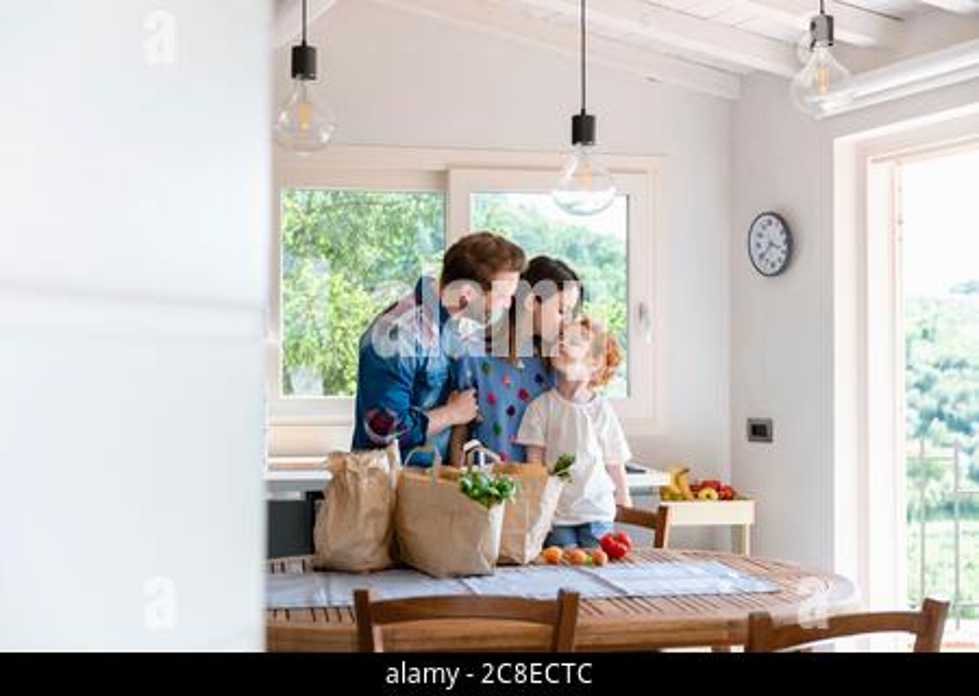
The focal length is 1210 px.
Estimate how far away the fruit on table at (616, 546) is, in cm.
227.1
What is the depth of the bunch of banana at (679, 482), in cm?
421.9
